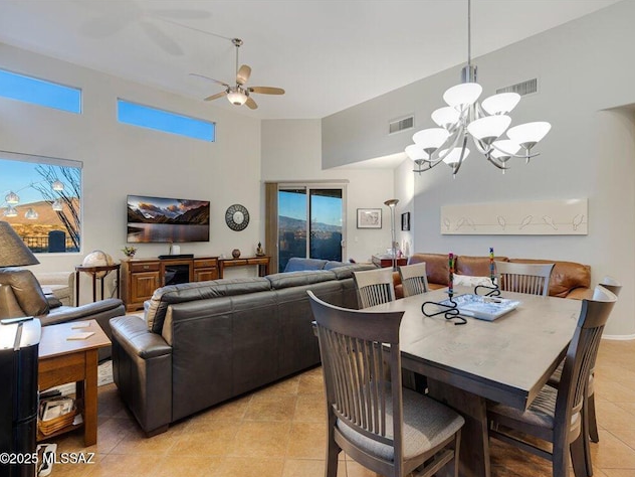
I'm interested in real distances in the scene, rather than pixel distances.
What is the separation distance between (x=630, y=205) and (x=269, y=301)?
178 inches

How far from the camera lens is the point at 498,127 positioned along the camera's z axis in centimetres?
219

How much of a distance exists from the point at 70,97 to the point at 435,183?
246 inches

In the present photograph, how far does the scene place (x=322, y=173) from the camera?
285 inches

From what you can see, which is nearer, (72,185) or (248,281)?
(248,281)

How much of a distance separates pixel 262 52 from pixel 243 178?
3.10 m

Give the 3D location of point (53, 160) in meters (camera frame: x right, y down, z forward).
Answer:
(-4.17, -1.23, 4.86)

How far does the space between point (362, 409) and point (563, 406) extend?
0.83 m

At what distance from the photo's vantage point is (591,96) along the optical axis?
3.77m

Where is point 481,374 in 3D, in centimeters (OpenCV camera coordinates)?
(61, 50, 113)

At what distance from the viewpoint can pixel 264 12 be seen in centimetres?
371

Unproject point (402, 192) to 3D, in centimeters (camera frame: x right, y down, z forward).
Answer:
(179, -96, 649)

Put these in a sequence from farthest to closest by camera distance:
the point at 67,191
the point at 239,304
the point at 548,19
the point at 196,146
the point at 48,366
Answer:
the point at 196,146 > the point at 67,191 > the point at 548,19 > the point at 239,304 > the point at 48,366

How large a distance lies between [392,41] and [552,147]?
2575mm

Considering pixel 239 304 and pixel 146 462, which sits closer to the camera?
pixel 146 462

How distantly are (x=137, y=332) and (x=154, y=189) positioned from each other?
14.8 feet

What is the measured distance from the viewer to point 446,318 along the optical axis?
183 centimetres

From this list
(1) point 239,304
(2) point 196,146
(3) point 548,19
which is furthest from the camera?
(2) point 196,146

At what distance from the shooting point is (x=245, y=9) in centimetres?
367

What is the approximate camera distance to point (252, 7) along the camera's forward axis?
143 inches

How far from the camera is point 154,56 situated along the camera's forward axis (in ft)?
15.5

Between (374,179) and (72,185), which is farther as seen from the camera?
(374,179)

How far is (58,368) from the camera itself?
1.76m
